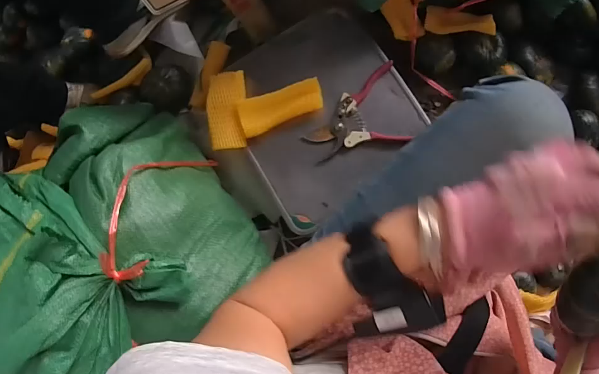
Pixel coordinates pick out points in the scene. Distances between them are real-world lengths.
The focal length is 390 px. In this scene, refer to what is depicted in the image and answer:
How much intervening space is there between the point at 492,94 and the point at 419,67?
407mm

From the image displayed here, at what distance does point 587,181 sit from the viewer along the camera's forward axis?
0.197 metres

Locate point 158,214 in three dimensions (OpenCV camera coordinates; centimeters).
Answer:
(-20.2, 3.6, 52.9)

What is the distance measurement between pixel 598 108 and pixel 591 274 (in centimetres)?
58.0

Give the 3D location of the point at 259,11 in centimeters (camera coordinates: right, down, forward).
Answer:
(-7.1, -32.7, 66.4)

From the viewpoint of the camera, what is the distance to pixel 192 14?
767mm

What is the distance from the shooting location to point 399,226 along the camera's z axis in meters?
0.261

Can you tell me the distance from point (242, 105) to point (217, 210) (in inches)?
7.13

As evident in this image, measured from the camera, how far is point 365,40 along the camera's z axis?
0.652 meters

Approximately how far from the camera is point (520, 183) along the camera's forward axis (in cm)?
21.5

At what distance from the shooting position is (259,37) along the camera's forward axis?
2.343ft

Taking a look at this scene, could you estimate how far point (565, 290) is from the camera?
9.49 inches

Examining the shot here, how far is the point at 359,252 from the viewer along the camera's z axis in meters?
0.270

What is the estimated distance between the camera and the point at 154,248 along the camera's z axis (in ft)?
1.672

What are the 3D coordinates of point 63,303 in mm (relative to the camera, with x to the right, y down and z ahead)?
(-284, 134, 387)

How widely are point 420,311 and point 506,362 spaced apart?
20.7cm
